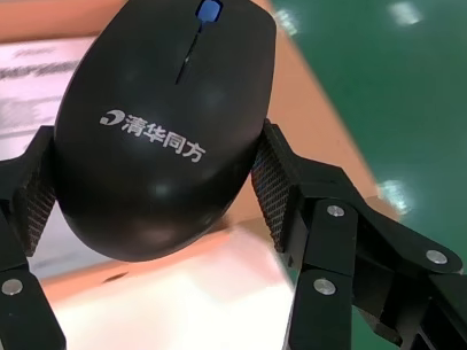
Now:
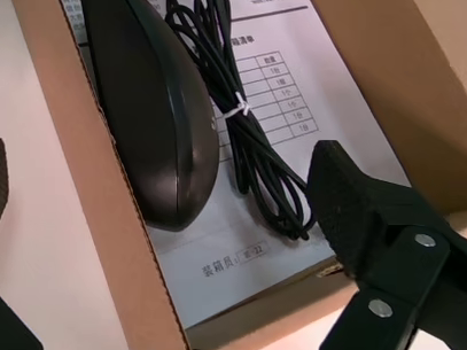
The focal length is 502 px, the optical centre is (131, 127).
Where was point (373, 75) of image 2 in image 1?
hidden
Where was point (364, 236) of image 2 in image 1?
on the gripper
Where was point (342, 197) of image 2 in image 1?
on the gripper
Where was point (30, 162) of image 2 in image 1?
out of view
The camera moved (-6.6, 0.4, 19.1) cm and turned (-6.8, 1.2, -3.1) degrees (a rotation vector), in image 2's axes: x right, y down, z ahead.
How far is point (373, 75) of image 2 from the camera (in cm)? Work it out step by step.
In image 1: hidden, so can't triangulate
Estimated depth ≈ 26.8 cm
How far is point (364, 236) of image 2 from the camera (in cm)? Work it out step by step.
In image 1: it moves with the camera, so can't triangulate
Estimated depth ≈ 11.8 cm
